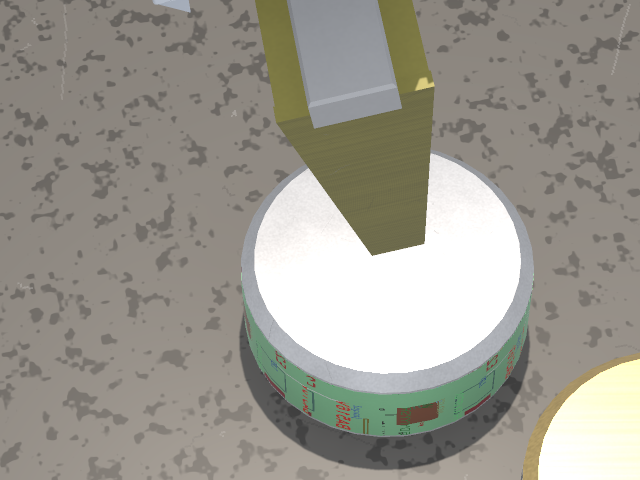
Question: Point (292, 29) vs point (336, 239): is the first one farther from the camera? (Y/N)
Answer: N

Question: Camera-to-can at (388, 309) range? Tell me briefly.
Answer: The can at (388, 309) is at a depth of 618 millimetres.

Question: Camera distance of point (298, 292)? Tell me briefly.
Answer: Point (298, 292) has a depth from the camera of 621 millimetres.

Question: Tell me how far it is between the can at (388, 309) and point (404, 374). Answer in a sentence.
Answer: The direct distance between the can at (388, 309) and point (404, 374) works out to 21 millimetres.

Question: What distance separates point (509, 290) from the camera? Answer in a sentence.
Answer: Seen from the camera, point (509, 290) lies at a depth of 620 millimetres.

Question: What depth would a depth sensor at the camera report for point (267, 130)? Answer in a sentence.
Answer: The distance between the camera and point (267, 130) comes out to 694 millimetres.

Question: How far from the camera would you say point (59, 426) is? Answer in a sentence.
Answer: In this image, the depth of point (59, 426) is roughly 639 millimetres.

